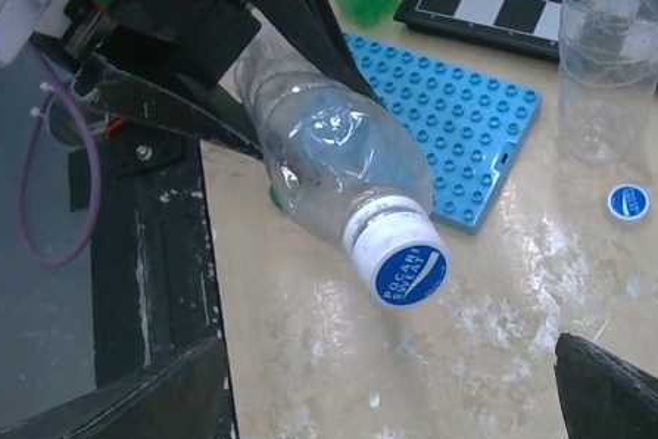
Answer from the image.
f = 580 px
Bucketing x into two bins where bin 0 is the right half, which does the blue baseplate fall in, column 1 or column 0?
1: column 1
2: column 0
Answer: 2
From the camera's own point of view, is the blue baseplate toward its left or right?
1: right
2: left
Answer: 1
